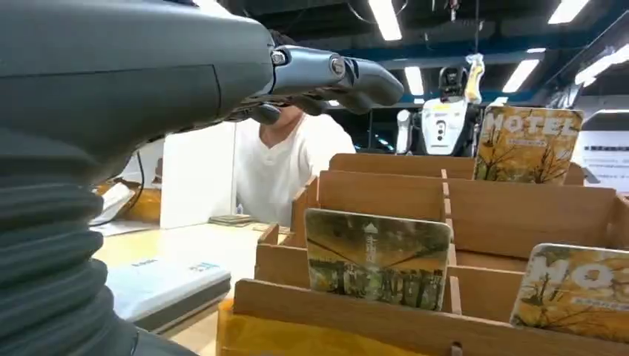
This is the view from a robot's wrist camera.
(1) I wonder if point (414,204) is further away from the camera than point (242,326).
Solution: Yes
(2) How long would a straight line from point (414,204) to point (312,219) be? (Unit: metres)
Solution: 0.14
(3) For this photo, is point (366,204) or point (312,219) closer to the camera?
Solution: point (312,219)
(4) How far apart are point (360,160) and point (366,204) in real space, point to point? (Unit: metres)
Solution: 0.04
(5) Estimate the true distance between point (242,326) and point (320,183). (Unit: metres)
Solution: 0.14
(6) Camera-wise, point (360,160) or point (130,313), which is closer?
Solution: point (130,313)
